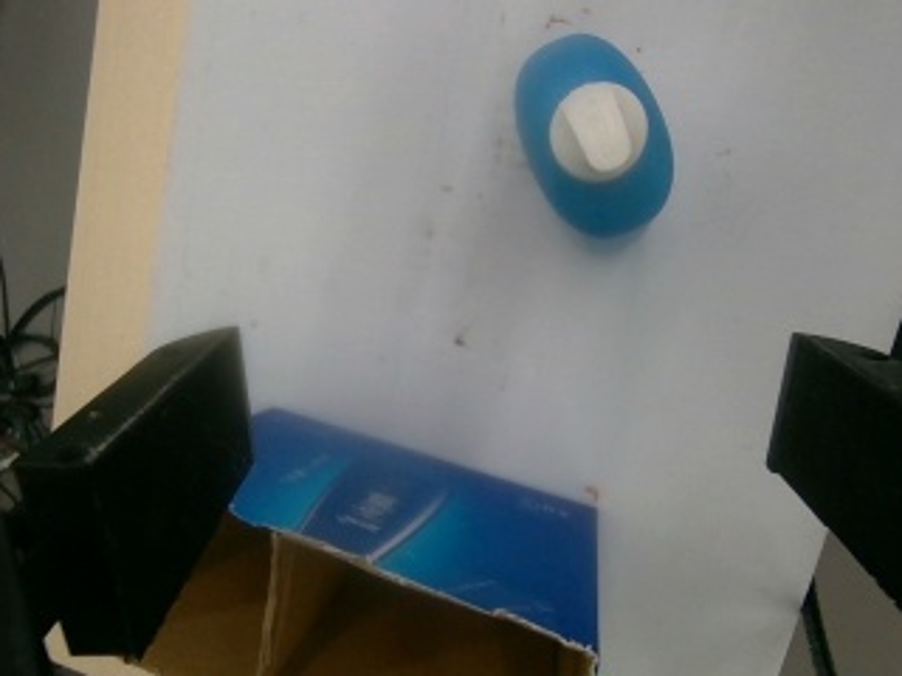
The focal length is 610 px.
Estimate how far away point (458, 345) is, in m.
0.422
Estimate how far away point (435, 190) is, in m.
0.414
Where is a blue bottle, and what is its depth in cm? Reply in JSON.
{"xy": [596, 139], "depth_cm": 20.0}
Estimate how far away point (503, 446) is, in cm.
42.3
